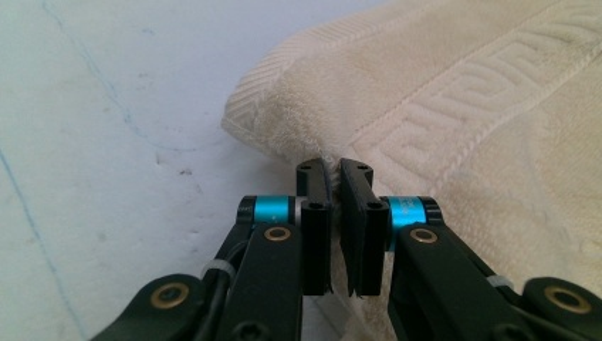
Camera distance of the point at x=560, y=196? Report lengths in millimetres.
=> I'd say 121 millimetres.
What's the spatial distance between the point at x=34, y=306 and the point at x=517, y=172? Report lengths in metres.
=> Best guess: 0.191 metres.
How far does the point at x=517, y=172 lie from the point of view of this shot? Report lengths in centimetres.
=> About 12.4 centimetres from the camera.
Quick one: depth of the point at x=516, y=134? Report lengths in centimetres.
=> 14.1 centimetres or so.
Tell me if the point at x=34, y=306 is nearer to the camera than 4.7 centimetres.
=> No
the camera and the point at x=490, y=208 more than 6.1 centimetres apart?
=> Yes
